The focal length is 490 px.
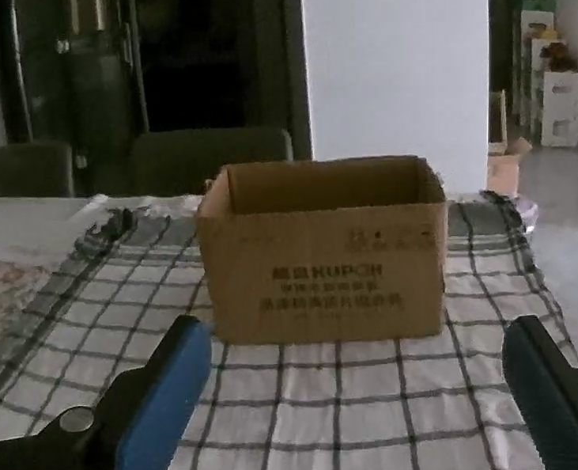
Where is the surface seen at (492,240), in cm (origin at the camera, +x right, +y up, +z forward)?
(28.3, -1.2, 64.2)

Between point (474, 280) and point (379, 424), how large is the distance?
0.25 metres

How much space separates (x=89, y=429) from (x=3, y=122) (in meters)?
2.37

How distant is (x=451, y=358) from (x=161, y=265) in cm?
42.5

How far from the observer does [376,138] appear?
5.119ft

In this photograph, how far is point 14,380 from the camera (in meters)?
0.47

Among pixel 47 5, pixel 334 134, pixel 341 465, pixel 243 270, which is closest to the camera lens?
pixel 341 465

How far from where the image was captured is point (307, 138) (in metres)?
1.61

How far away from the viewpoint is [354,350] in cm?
47.7

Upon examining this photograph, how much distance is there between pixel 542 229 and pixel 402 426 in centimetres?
209.0

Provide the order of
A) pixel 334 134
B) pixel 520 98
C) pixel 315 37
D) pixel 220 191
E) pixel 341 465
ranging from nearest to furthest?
pixel 341 465 < pixel 220 191 < pixel 315 37 < pixel 334 134 < pixel 520 98

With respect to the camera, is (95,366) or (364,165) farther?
(364,165)

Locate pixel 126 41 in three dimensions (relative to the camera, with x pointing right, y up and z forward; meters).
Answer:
(-0.645, 0.721, 1.706)

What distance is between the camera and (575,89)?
3008mm

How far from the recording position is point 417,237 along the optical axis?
426 mm

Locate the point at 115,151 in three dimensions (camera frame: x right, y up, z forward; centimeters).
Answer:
(-73.4, 33.3, 194.2)

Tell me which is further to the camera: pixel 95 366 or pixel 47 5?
pixel 47 5

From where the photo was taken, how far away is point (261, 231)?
1.435 feet

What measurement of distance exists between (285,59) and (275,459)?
57.07 inches

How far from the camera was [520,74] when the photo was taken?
11.421 feet

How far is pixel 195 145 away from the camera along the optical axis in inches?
38.53

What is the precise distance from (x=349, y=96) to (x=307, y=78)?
149 mm
